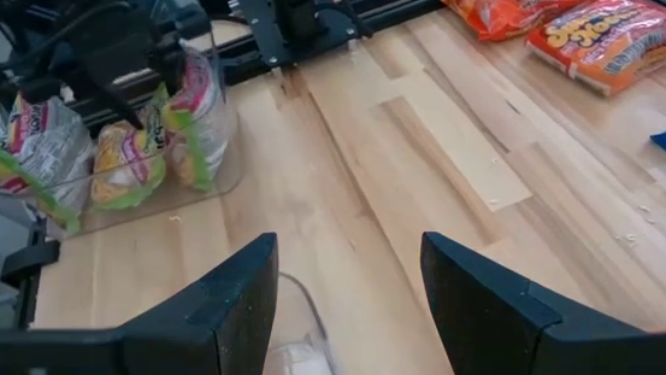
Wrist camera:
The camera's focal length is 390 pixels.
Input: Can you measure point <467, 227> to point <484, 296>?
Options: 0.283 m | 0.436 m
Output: 0.283 m
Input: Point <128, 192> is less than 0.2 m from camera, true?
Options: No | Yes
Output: No
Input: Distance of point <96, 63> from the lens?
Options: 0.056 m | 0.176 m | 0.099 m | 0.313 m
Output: 0.313 m
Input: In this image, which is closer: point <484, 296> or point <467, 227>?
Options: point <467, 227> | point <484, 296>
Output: point <484, 296>
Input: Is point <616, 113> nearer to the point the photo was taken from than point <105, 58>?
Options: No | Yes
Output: No
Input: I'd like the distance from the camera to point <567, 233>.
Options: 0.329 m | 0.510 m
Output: 0.329 m
